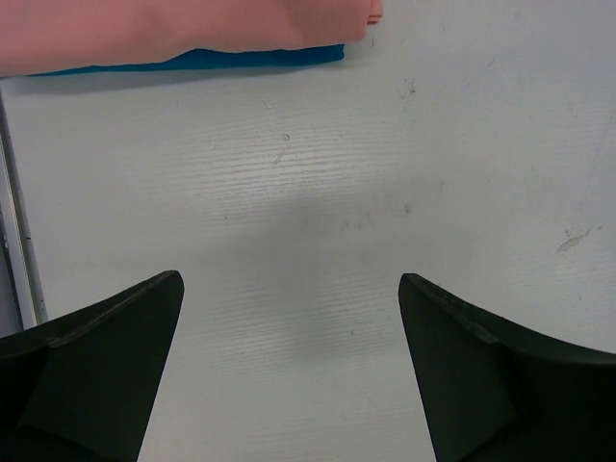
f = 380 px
1. Moving left or right — which one takes the gripper away from the metal strip near [17, 243]?
(A) left
(B) right
B
2. Should the cloth near [48, 36] be slid right or left to be centred horizontally, assuming the camera doesn't move?
(A) right
(B) left
A
3. On screen, relative to the cloth near [48, 36], is the metal strip near [17, 243] up or down?
(A) up
(B) down
B
